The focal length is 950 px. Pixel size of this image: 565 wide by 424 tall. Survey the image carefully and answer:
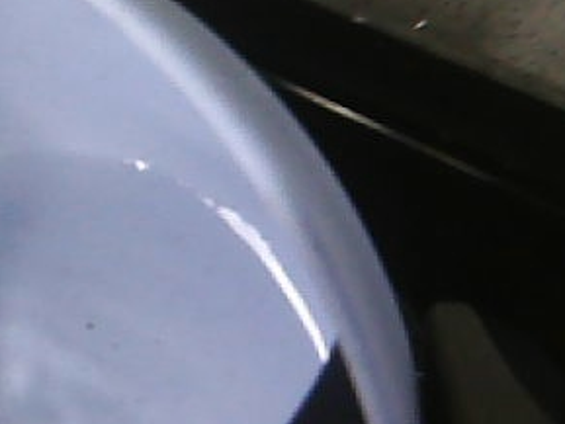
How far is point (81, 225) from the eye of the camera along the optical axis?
0.516ft

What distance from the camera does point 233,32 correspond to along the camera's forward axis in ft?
1.230

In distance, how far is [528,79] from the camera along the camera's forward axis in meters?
0.335

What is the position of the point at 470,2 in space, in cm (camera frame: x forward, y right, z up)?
(35.0, 7.0, 7.9)

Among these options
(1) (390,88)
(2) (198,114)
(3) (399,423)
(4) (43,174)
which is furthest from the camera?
(1) (390,88)

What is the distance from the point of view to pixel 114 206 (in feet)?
0.507

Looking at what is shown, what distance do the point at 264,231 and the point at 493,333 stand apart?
0.190 m

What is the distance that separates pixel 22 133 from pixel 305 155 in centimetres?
6.4

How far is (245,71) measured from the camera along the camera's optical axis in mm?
115

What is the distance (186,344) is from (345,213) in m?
0.054

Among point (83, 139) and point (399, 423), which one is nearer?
point (399, 423)

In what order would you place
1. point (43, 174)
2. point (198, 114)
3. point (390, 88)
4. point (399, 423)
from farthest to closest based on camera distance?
point (390, 88), point (43, 174), point (198, 114), point (399, 423)

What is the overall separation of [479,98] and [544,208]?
46 millimetres

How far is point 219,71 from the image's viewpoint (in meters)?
0.112

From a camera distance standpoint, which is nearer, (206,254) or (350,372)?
(350,372)

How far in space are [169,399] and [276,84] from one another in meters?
0.220

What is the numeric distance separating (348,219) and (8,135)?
7.1 centimetres

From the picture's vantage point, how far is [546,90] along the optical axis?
33.1 cm

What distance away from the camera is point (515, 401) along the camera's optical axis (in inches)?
3.56

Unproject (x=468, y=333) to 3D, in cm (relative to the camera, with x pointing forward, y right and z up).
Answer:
(10.6, 2.1, -1.4)

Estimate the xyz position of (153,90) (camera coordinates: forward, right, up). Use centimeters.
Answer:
(13.7, -1.8, 1.7)

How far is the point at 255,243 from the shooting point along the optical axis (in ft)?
0.478
